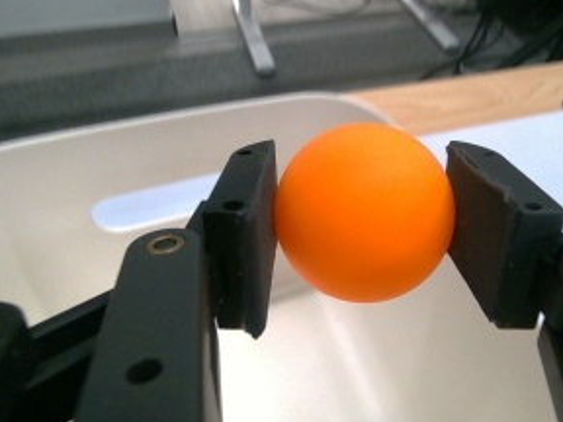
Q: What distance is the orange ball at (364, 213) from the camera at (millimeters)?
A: 93 mm.
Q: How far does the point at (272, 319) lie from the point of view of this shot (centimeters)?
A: 28 cm.
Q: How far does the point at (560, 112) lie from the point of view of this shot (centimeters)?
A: 42 cm.
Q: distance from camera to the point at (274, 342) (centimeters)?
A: 27 cm.
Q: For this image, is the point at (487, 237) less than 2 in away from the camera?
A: No.
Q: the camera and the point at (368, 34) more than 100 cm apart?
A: Yes.
